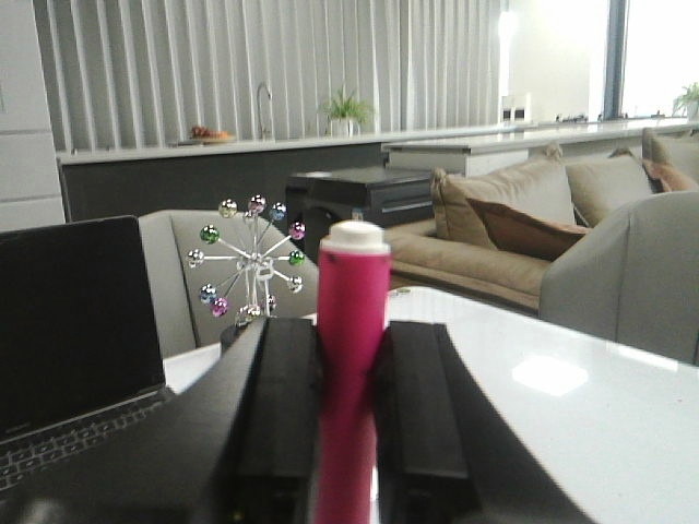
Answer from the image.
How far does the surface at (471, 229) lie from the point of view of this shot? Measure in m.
1.7 metres
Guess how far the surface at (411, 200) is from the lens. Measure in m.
2.1 metres
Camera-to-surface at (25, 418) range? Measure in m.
0.6 metres
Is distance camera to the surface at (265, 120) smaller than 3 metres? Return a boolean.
False
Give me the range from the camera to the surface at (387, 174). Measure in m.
2.2 metres
